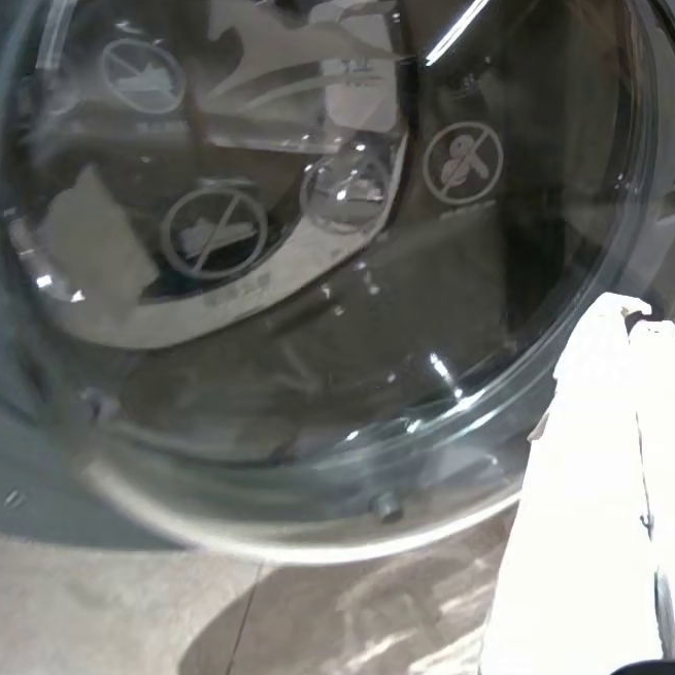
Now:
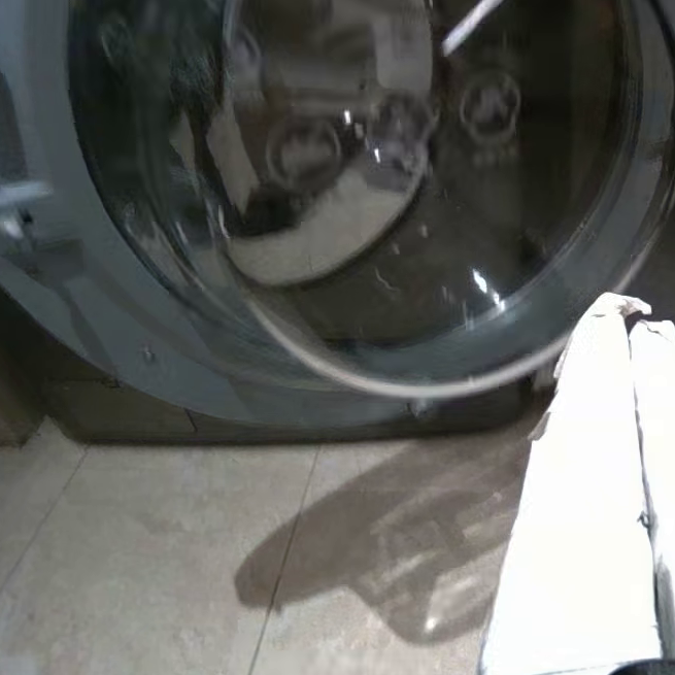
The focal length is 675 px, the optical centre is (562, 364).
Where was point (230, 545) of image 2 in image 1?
[175, 625]
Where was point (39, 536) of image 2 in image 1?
out of view
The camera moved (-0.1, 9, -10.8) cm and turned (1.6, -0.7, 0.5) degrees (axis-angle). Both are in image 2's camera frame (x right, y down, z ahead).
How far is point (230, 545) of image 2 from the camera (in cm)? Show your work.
In image 1: (175, 625)
Lens distortion: small
Corrected for the turn = (175, 625) rotated by (-1.6, 0.7, -0.5) degrees = (184, 648)
Parallax in y = 648 - 545 = 103 px
Pixels from centre = 648 - 364 = 284 px
Depth = (focal length * move down - pixels from centre * move ahead) / parallax = (675 * 9 - 284 * (-10.8)) / 103 = (6075 - (-3067.2)) / 103 = 9142.2 / 103 = 88.8 cm
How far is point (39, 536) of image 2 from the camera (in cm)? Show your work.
In image 1: out of view, so can't triangulate
Depth by eye ~ 88.1 cm
